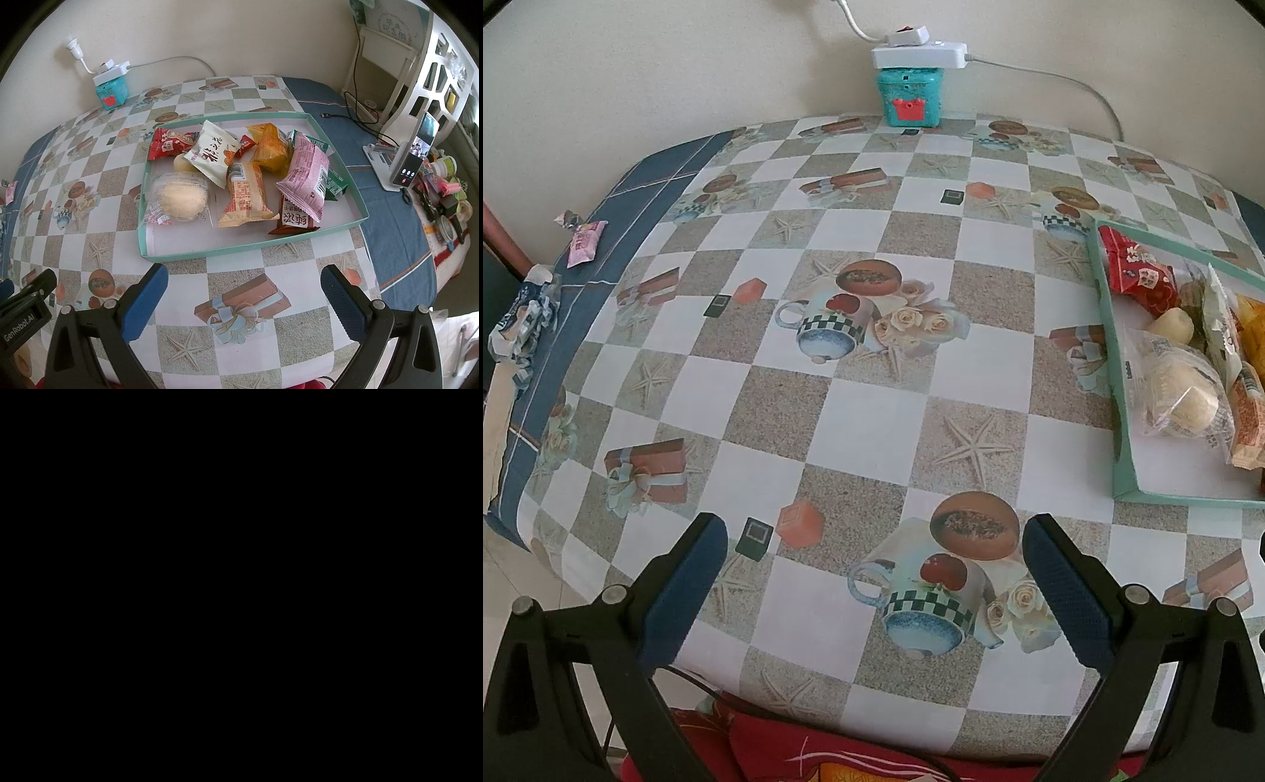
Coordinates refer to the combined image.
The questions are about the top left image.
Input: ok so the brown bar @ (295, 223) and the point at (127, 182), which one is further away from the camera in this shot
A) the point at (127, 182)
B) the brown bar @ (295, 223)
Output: A
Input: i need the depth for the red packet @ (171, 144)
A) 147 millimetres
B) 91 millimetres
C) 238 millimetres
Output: C
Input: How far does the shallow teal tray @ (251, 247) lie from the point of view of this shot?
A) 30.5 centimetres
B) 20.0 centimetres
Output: B
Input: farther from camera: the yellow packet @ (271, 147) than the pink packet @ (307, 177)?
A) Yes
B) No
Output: A
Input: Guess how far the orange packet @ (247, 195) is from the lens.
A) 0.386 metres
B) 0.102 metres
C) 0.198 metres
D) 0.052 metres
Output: C
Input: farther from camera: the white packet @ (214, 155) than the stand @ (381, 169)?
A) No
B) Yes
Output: A
